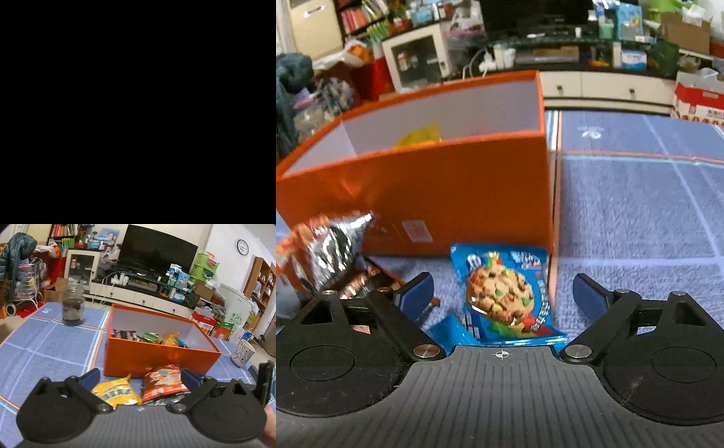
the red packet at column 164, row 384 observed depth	19.5 centimeters.
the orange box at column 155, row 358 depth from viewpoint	25.7 centimeters.
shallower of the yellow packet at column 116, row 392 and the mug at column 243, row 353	The yellow packet.
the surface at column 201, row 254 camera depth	153.5 centimeters.
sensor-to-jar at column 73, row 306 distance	34.6 centimeters.
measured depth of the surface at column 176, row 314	163.6 centimeters.
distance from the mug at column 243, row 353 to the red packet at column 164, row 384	47.5 centimeters.
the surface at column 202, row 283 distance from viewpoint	152.5 centimeters.
